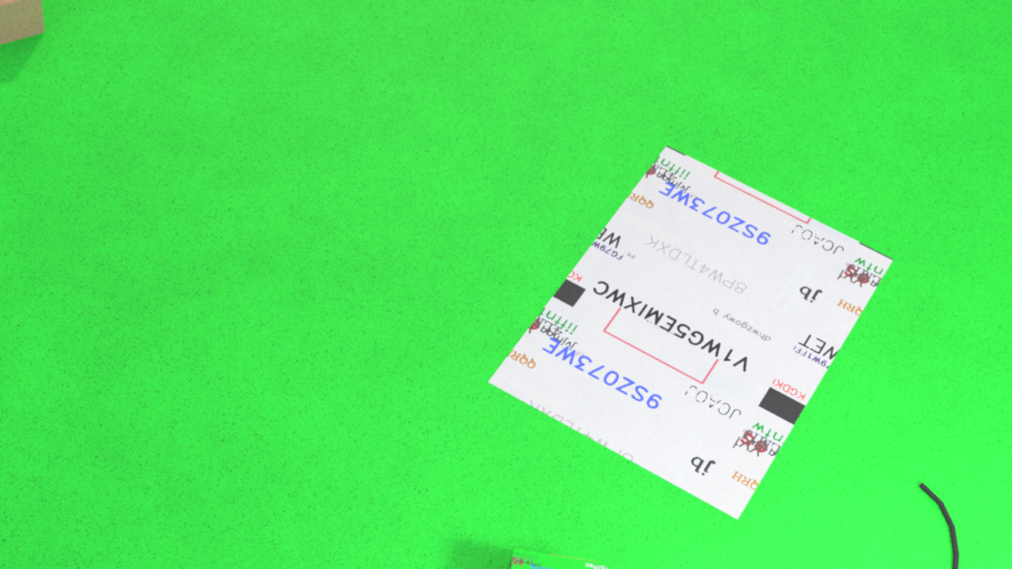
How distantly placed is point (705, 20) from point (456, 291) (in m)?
0.395

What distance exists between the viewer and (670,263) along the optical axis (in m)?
1.479

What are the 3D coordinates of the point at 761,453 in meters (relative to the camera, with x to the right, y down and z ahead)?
(0.190, 0.125, 1.375)

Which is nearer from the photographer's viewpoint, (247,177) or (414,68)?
(247,177)

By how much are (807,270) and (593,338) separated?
0.196 m

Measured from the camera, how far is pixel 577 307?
1.440 meters

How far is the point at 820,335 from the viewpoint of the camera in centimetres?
145.2

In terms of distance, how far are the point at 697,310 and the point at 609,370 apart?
9.6 cm

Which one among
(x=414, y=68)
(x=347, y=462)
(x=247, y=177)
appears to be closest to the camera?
(x=347, y=462)

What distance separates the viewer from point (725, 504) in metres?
1.343

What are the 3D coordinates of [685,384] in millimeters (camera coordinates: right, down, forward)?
(136, 76, 1406)

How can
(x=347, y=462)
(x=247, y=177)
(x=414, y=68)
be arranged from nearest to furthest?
(x=347, y=462)
(x=247, y=177)
(x=414, y=68)

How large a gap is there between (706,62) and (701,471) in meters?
0.429

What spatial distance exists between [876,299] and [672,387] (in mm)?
198

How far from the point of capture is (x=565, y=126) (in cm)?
155.9

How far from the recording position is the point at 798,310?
146.4 centimetres

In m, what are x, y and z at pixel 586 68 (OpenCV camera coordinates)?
(0.069, -0.187, 1.605)

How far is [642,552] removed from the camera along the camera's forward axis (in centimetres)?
131.0

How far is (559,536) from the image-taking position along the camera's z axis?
1.310 metres

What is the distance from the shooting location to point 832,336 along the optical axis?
1453 mm

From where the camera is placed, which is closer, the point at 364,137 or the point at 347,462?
the point at 347,462

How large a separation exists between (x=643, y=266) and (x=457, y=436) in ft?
0.744
